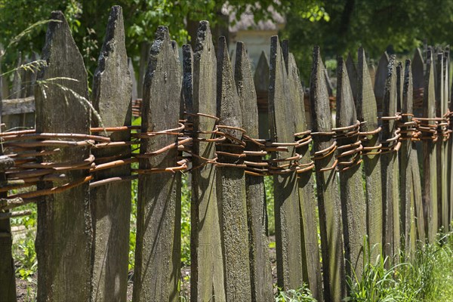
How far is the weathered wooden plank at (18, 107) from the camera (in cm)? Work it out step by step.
Opposite edges: (2, 108), (34, 104)
True size ≈ 30.8 cm
Apparent size = √((34 − 2)² + (108 − 104)²) = 32 px
Focal length ≈ 1250 px
Distance = focal length × true size / apparent size = 1250 × 30.8 / 32 = 1203.1 cm
